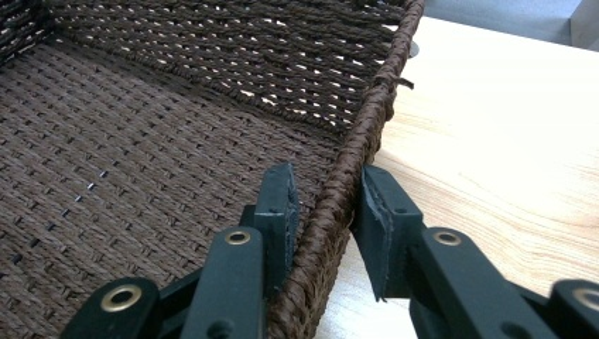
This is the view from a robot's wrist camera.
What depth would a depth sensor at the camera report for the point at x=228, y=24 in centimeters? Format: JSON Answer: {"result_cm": 22.8}
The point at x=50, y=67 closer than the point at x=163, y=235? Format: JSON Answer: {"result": false}
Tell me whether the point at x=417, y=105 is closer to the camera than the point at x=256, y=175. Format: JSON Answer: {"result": false}
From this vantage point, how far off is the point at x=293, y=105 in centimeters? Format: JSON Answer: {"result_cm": 24.5}
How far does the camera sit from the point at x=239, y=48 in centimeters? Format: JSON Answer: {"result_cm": 23.6}
